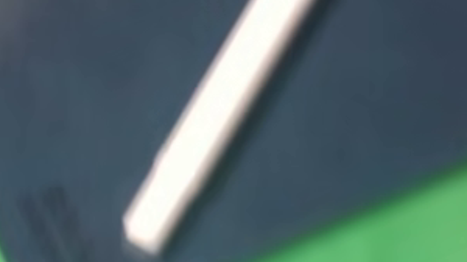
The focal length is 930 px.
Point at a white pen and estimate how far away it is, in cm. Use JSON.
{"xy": [249, 63], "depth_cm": 32.1}
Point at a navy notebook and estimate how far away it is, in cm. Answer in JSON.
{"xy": [55, 53], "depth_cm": 34.4}
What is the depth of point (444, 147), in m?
0.310
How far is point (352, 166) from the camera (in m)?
0.315
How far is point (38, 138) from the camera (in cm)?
34.7
